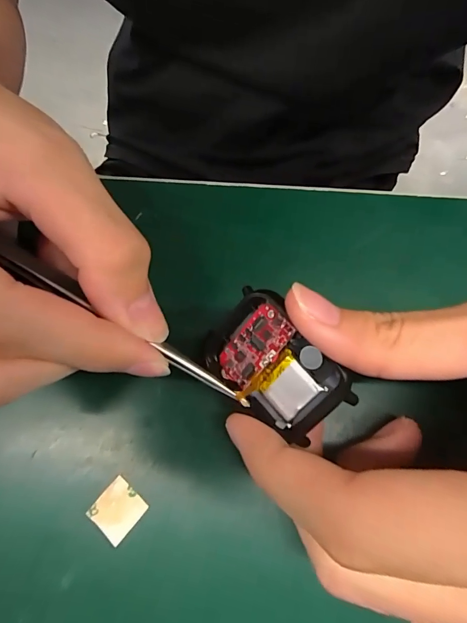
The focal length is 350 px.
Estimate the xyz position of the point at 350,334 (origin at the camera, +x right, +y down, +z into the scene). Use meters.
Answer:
(0.033, 0.006, 0.098)

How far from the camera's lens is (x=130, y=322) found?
110mm

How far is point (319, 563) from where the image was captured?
3.71 inches

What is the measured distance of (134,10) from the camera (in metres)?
0.314

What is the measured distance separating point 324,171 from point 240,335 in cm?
25.9

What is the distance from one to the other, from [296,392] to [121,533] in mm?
76

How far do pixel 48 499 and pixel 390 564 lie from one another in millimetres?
213

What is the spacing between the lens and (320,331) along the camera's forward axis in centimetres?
9.9

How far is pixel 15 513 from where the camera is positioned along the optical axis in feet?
0.677

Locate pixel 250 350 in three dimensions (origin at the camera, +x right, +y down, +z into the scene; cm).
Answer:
(0.6, 1.3, 12.1)

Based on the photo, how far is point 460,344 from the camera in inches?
3.68

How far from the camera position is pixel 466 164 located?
107.1cm

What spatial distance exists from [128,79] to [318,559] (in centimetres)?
41.2

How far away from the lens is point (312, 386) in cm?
11.1

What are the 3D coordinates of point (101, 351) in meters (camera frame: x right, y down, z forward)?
(-0.038, 0.011, 0.103)

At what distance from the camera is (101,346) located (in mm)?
103

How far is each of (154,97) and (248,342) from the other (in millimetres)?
332

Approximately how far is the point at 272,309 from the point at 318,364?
0.022 meters
